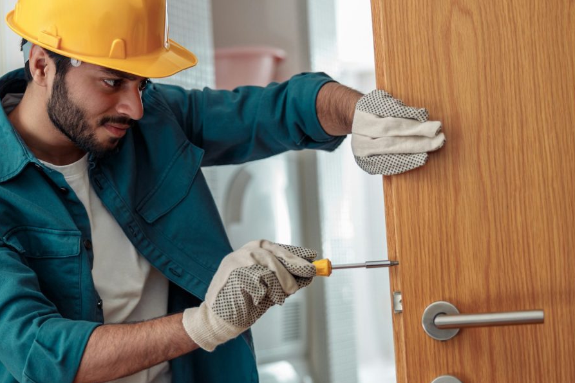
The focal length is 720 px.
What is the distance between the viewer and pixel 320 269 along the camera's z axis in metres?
1.05

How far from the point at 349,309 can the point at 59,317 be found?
7.16 ft

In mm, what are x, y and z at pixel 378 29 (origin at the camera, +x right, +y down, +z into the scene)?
(135, -241, 1076)

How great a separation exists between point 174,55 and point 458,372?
0.75m

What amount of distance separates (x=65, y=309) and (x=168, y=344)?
250 mm

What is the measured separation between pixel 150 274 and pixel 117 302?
10cm

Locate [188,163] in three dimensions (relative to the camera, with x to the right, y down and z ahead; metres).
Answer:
(-0.19, -0.05, 1.38)

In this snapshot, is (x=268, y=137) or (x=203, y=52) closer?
(x=268, y=137)

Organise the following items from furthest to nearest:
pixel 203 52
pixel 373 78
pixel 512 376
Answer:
pixel 373 78
pixel 203 52
pixel 512 376

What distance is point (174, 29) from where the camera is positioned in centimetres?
219

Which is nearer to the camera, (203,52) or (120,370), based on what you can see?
(120,370)

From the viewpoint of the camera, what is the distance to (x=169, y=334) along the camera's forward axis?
1.09 m

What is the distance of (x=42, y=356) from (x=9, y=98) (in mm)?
623

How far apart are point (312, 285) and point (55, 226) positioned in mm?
1889

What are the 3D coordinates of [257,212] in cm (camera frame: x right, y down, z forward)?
(-12, 8, 273)

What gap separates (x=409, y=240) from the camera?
1039 millimetres

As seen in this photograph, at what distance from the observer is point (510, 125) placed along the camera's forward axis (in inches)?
41.4

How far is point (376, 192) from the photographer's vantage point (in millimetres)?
4511

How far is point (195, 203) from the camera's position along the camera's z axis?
4.50ft

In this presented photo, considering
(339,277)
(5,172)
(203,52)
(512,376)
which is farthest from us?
(339,277)

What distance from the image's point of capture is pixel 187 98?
149cm

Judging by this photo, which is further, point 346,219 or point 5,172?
point 346,219

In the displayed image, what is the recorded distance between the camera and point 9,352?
3.56 feet
